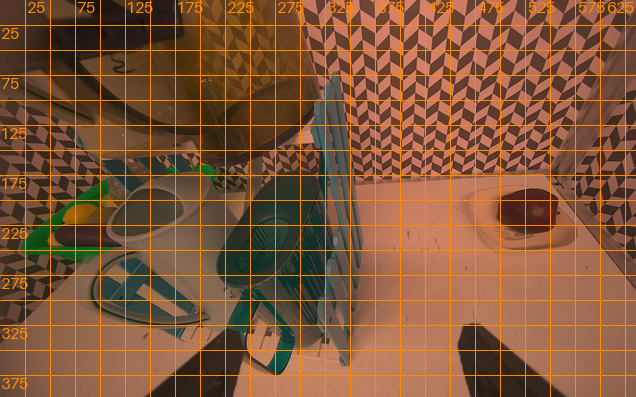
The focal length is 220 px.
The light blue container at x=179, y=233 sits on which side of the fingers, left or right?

Left

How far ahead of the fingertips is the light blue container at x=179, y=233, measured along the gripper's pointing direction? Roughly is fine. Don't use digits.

Twelve centimetres

